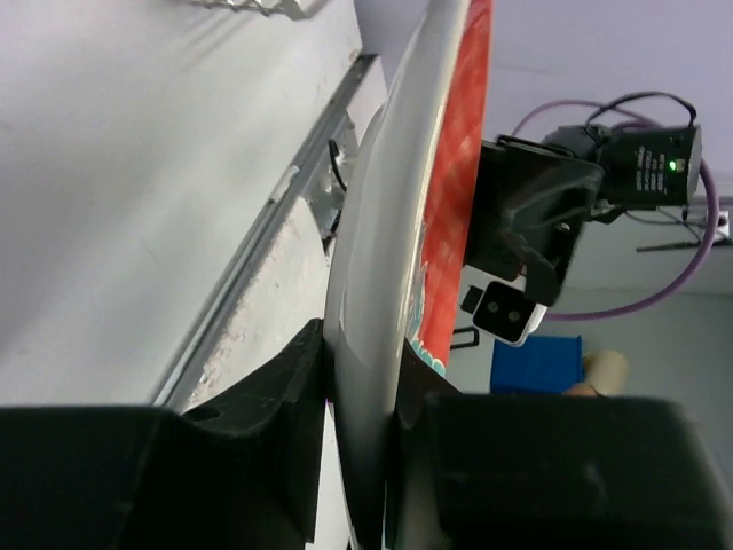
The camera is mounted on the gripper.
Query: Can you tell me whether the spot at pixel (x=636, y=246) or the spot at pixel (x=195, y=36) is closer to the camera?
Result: spot at pixel (x=195, y=36)
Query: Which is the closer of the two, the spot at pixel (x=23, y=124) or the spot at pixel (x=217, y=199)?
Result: spot at pixel (x=23, y=124)
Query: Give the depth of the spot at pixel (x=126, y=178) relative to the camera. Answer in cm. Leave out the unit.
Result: 33.0
